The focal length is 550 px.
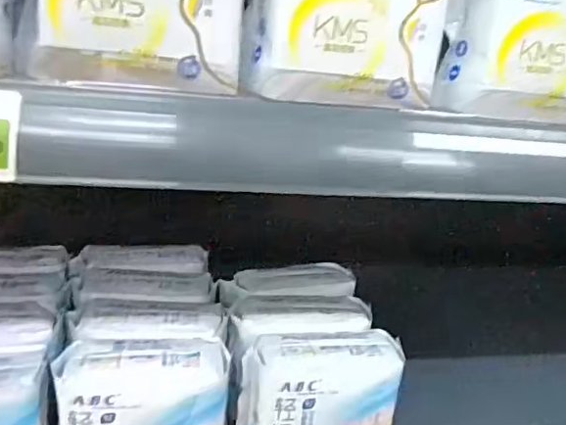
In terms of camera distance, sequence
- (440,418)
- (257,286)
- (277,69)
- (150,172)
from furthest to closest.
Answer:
(440,418), (257,286), (150,172), (277,69)

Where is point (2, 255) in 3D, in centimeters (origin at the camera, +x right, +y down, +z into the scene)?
(-22.8, 3.4, 46.2)

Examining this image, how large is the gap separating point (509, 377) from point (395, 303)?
0.692 feet

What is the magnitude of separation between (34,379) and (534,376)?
0.770 metres

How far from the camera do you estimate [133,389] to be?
1.081 feet

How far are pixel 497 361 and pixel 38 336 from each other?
0.745m

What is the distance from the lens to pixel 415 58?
289 mm

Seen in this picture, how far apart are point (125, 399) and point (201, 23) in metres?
0.216

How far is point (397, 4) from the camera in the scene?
0.907 ft

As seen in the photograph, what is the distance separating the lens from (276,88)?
0.280 metres

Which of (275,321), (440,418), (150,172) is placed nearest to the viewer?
(150,172)

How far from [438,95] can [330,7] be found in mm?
98

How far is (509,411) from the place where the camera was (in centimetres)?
84.7

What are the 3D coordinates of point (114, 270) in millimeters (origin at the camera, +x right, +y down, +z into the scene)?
(-135, 46, 451)

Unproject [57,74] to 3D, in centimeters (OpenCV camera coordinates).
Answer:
(-10.5, -6.5, 26.0)

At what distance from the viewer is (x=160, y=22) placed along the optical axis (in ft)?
0.852

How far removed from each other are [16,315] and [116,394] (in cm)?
10.0

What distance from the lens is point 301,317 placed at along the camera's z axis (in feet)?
1.322

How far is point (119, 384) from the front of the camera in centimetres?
32.8

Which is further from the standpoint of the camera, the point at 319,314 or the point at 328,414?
the point at 319,314

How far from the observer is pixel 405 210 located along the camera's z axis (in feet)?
3.015

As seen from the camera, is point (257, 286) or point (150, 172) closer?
point (150, 172)

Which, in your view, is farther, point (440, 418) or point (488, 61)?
point (440, 418)
